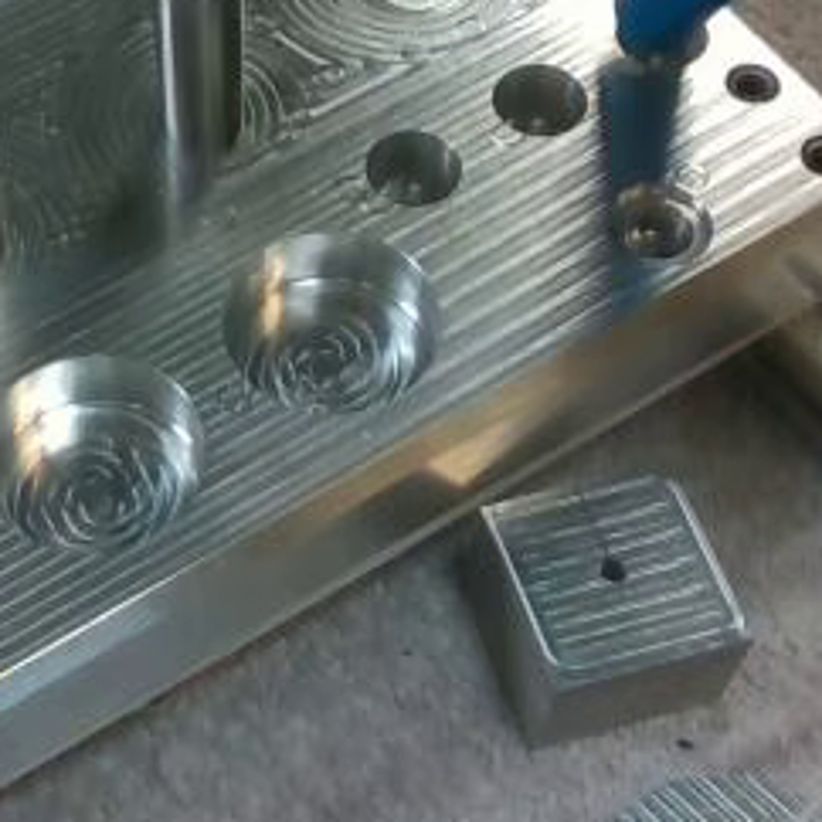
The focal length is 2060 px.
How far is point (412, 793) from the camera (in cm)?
39.5
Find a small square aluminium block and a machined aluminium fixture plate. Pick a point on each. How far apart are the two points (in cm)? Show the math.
Small square aluminium block: at (616, 626), depth ≈ 38.1 cm
Machined aluminium fixture plate: at (147, 236), depth ≈ 39.7 cm
Gap across the image ≈ 11.3 cm
Depth gap = 39.7 - 38.1 = 1.6 cm
Straight-line distance = √(gap across the image² + depth gap²) = √(11.3² + 1.6²) = 11.4 cm
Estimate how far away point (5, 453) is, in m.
0.373
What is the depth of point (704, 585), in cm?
38.4
